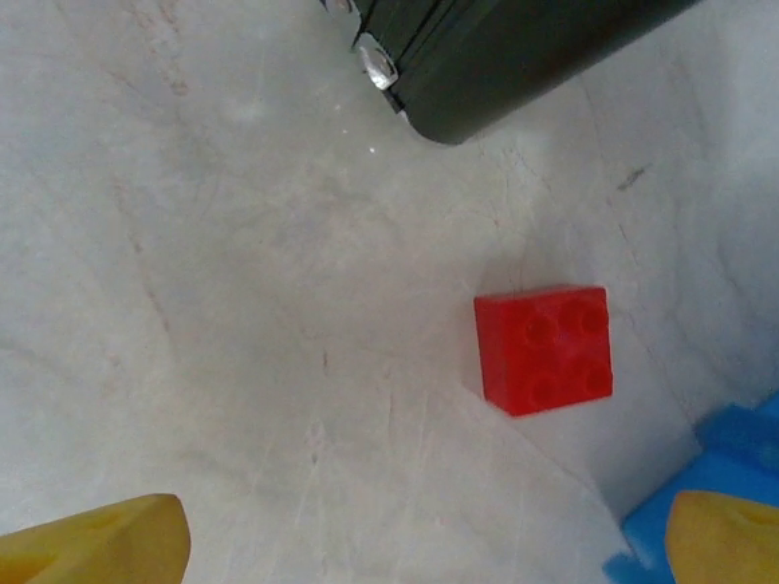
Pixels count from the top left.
The red lego lies at roughly 0.141 m from the camera.
Lining the jaws up with the red lego requires a translation of 0.032 m to the right and 0.007 m up.
